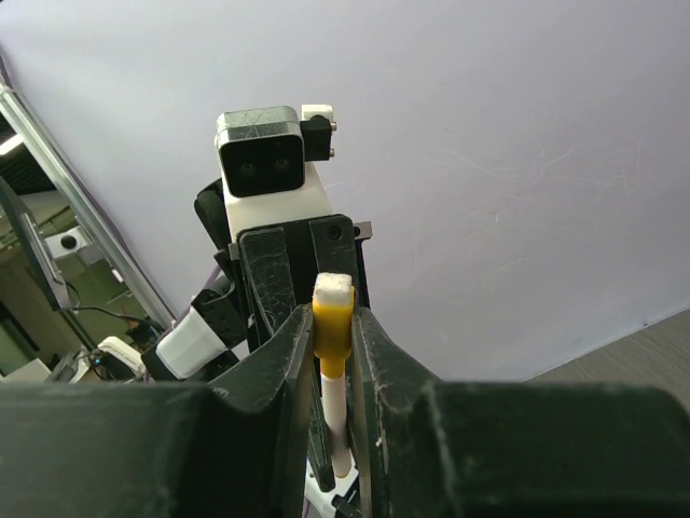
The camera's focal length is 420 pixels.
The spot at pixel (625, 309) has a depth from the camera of 28.6 inches.
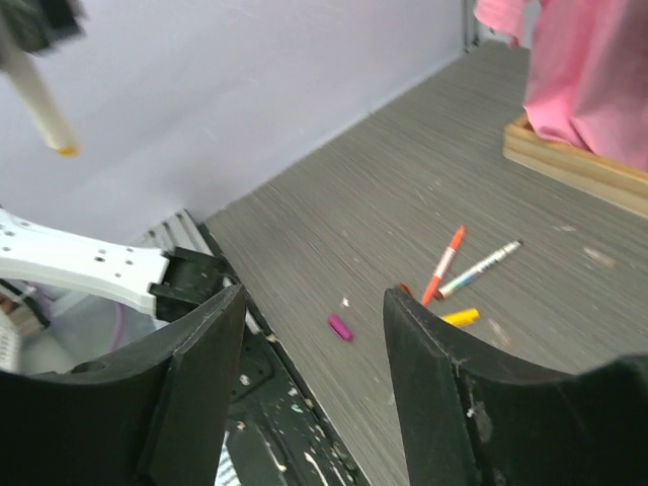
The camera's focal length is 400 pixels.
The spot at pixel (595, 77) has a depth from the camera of 17.9 inches.
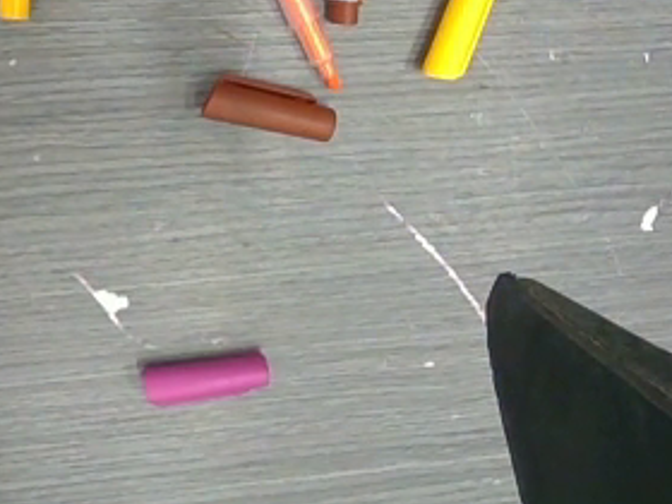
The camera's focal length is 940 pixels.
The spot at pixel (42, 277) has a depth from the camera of 11.5 inches.
